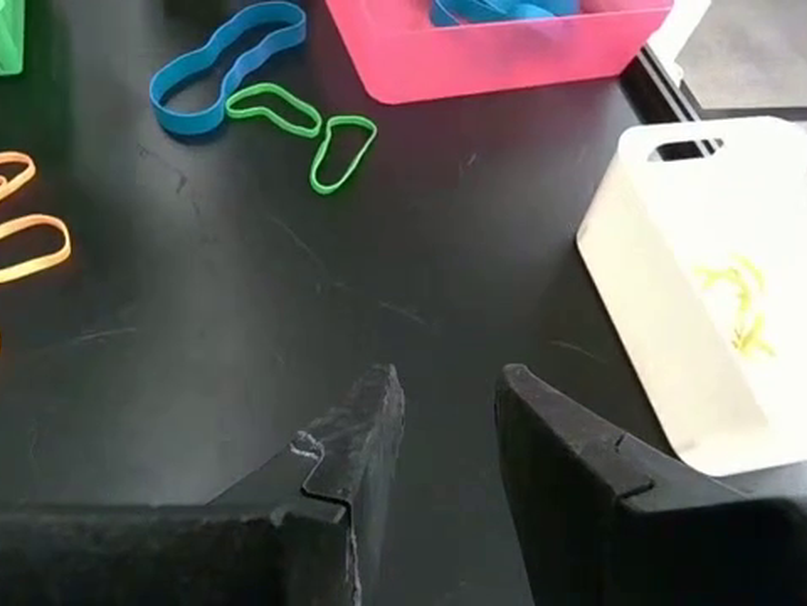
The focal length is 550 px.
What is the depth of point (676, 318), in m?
0.282
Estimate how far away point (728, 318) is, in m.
0.347
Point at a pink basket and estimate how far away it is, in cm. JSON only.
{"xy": [422, 61], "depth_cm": 38.0}
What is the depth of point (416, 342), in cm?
31.7
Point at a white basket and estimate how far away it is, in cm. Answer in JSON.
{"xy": [759, 411], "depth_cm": 24.3}
